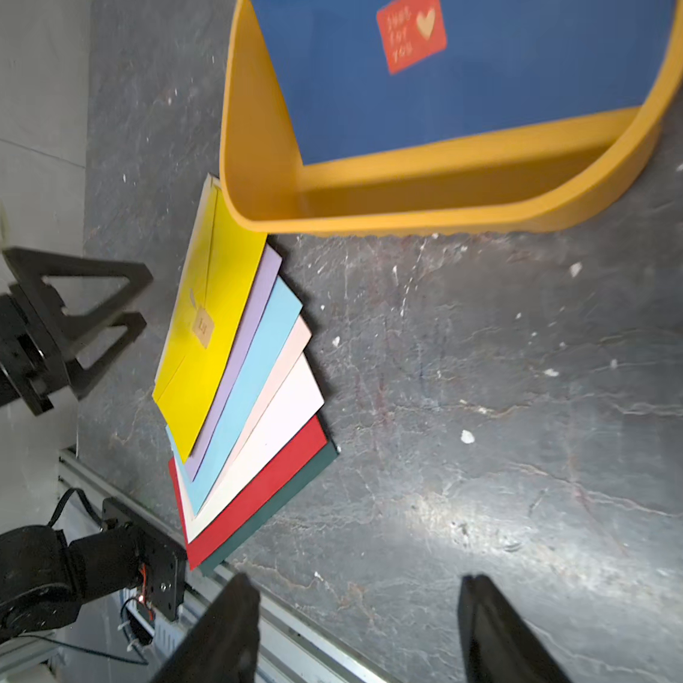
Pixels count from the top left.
Q1. Aligning with the yellow envelope. Lateral correction? Vertical correction in cm? Round it. Just the number. Positive means left and down.
A1. (+13, +0)

Q2. Given the gripper's current pointing direction, how far ahead of the fingertips is the yellow envelope in cm? Round it. Just the number.
A2. 31

